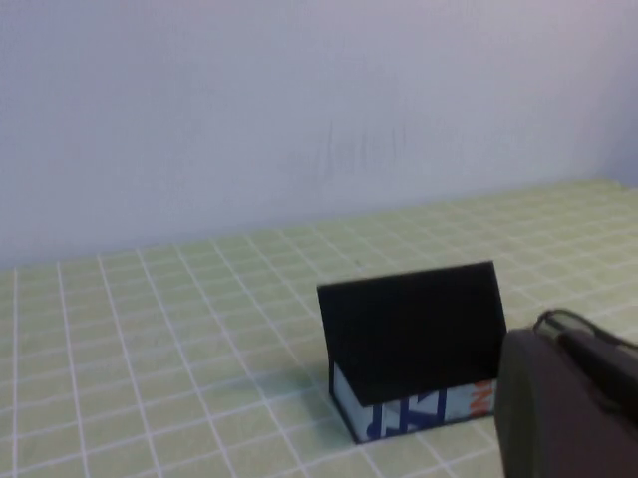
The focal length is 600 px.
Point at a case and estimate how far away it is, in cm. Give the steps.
Location: (415, 329)
Edges: (405, 273), (427, 428)
Size in the image = √((427 - 405)² + (428 - 273)²) = 157 px
Actual size ≈ 13.0 cm
Depth = focal length · actual size / size in the image = 600 · 13.0 / 157 = 49.7 cm
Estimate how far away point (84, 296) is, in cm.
69.7
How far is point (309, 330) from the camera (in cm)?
62.0
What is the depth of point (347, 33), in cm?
80.0
